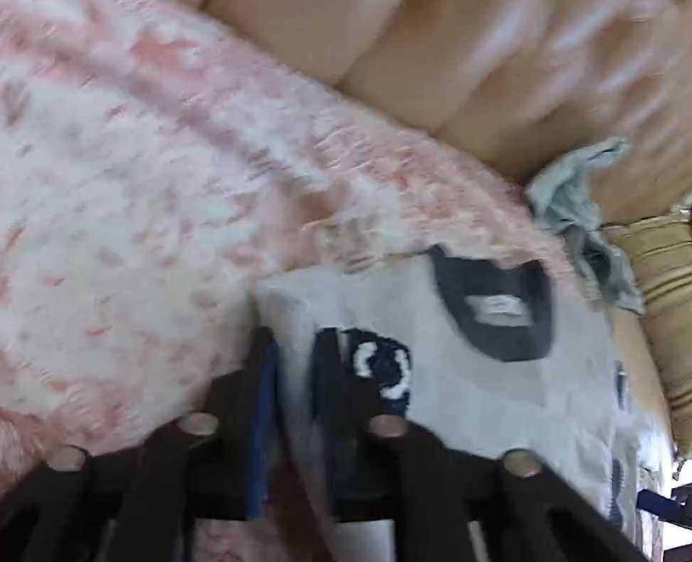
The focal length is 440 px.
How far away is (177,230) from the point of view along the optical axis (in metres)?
0.135

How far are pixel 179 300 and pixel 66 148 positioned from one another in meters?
0.060

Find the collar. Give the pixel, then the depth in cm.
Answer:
(497, 309), 25.7 cm

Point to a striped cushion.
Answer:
(681, 337)

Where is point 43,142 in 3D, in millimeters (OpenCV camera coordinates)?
(-91, -41, 105)

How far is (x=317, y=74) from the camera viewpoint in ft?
1.058

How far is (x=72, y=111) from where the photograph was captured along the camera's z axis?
11.6 centimetres

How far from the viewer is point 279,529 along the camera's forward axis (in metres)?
0.109

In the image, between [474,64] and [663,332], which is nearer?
[474,64]

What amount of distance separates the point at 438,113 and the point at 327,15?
0.163m

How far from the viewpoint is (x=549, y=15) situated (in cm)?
31.4

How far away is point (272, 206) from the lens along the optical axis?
179mm

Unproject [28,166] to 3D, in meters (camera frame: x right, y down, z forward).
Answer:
(-0.091, -0.032, 0.099)

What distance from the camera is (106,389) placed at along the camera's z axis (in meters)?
0.096

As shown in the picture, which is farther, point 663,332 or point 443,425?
point 663,332

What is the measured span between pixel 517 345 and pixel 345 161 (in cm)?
15.3

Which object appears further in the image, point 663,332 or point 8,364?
point 663,332

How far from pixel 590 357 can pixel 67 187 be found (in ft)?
1.212

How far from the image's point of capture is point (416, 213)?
0.899 feet
